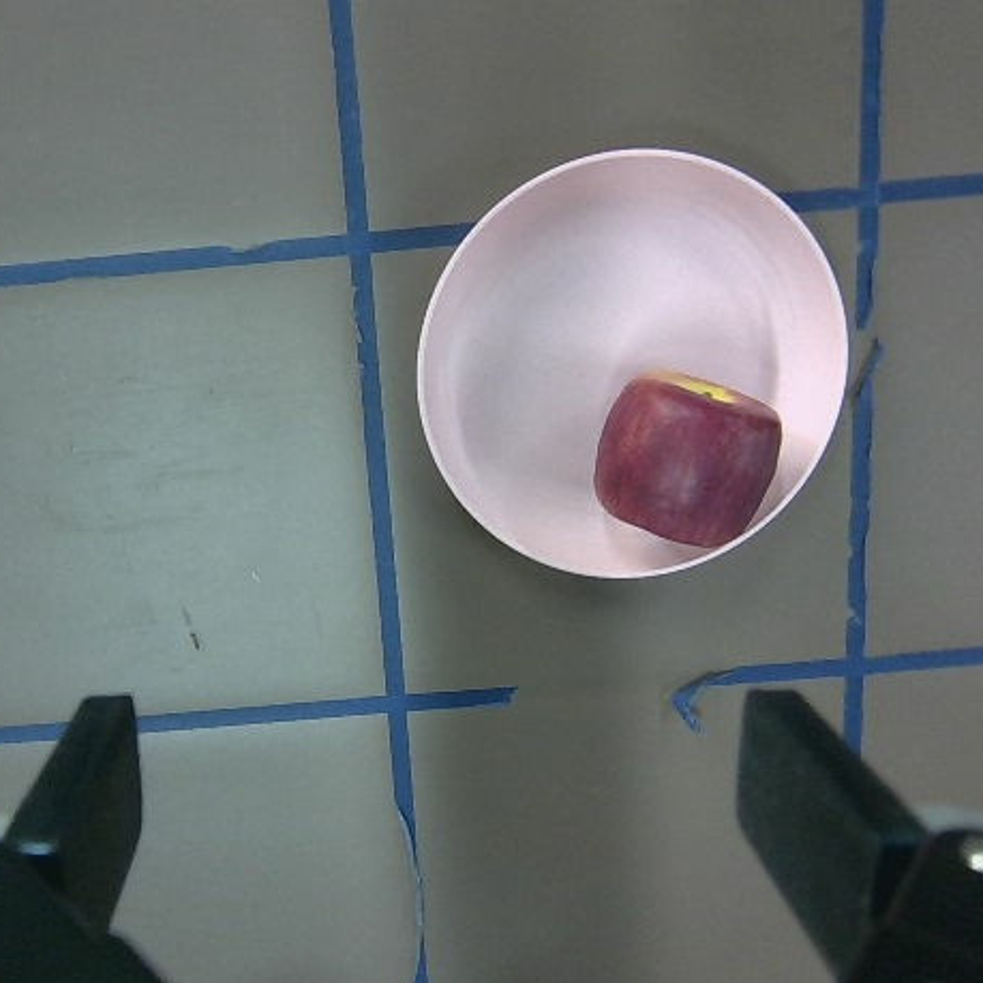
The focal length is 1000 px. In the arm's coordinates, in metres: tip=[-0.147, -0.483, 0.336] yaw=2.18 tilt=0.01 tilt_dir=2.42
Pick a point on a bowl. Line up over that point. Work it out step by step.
Bowl: pixel (639, 260)
Going straight down, the gripper lands at: (395, 415)
Gap right in the image ≈ 0.114 m
Gap up in the image ≈ 0.071 m
Image right, in the arm's axes = (cos(yaw), sin(yaw)) = (cos(2.18), sin(2.18)) = (-0.572, 0.820)
Image up, in the arm's axes = (-sin(yaw), cos(yaw)) = (-0.820, -0.572)
Move = gap right × image right + gap up × image up = 0.114 × (-0.572, 0.820) + 0.071 × (-0.820, -0.572) = (-0.123, 0.053) m
Target = tip + move = (-0.147, -0.483) + (-0.123, 0.053) = (-0.270, -0.430) m
Length of the move = √((-0.123)² + 0.053²) = 0.134 m
Lined up before the move (within 0.02 m)? 0.134 ≥ 0.02, so no
